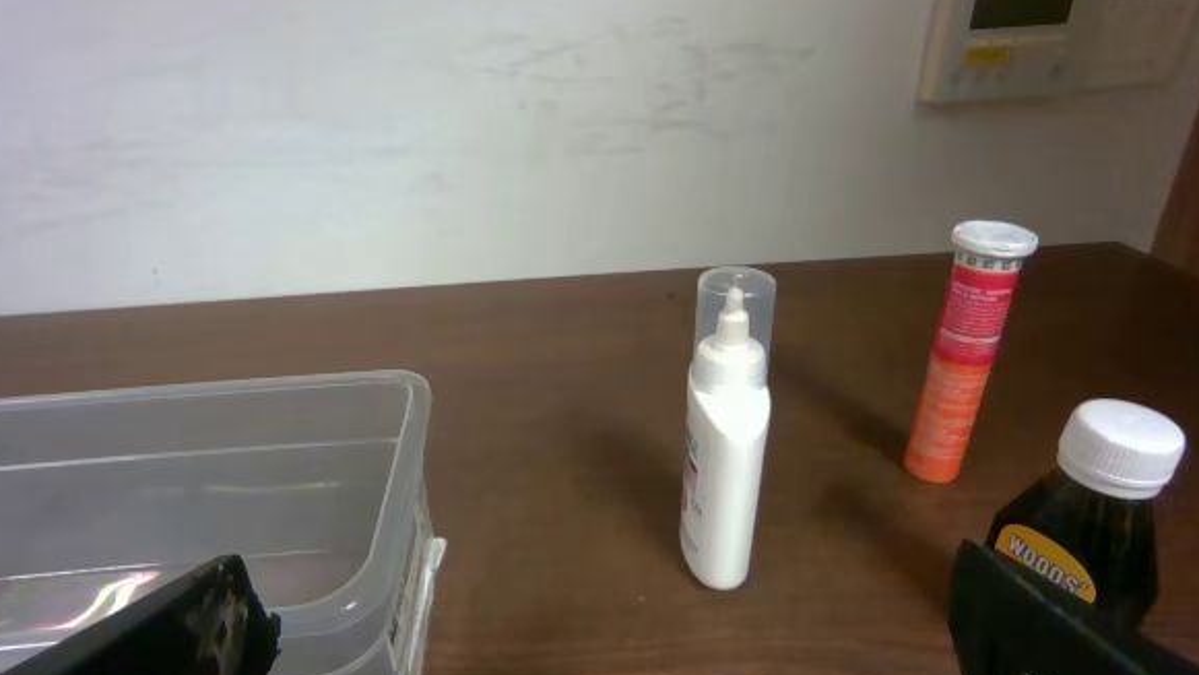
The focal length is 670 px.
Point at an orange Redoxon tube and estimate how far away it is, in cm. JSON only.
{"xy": [995, 244], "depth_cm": 29.3}
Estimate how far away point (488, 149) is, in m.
0.571
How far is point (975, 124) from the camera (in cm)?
57.6
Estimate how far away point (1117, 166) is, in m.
0.603
